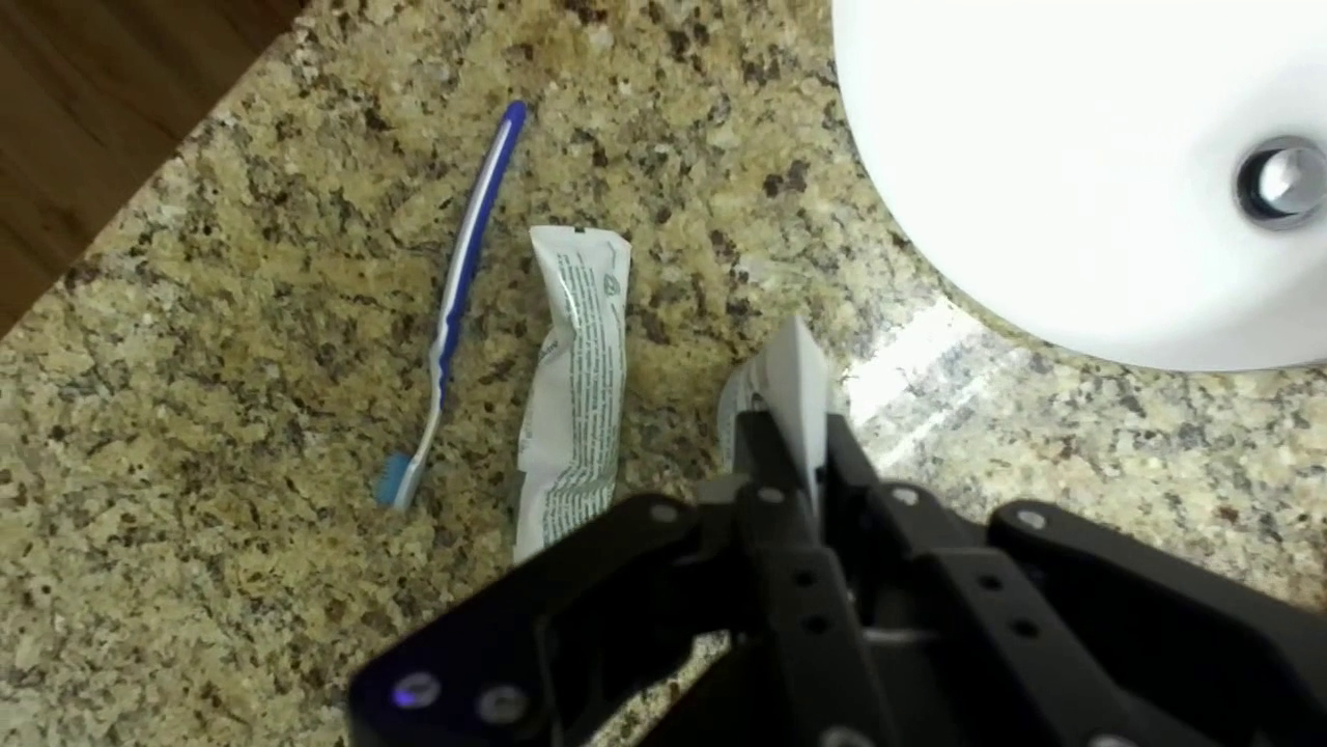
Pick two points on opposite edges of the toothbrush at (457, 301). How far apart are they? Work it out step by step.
Real size ≈ 18.5 cm
Edge pixels: (391, 506), (522, 102)
Size in the image = √((522 - 391)² + (506 - 102)²) = 425 px
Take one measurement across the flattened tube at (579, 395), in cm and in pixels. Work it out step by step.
Real size ≈ 4.1 cm
Edge pixels: (529, 393), (623, 398)
Size in the image = √((623 - 529)² + (398 - 393)²) = 94 px
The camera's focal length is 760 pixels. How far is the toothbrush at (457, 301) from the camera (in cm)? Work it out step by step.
Distance = focal length · real size / size in the image = 760 · 18.5 / 425 = 33.1 cm
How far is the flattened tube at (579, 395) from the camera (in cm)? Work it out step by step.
Distance = focal length · real size / size in the image = 760 · 4.1 / 94 = 33.1 cm
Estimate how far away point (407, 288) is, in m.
0.34
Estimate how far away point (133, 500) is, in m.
0.37
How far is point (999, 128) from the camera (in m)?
0.31
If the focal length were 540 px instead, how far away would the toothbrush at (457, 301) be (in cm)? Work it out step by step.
Distance = focal length · real size / size in the image = 540 · 18.5 / 425 = 23.5 cm
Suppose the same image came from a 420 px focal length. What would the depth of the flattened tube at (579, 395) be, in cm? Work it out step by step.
Distance = focal length · real size / size in the image = 420 · 4.1 / 94 = 18.3 cm
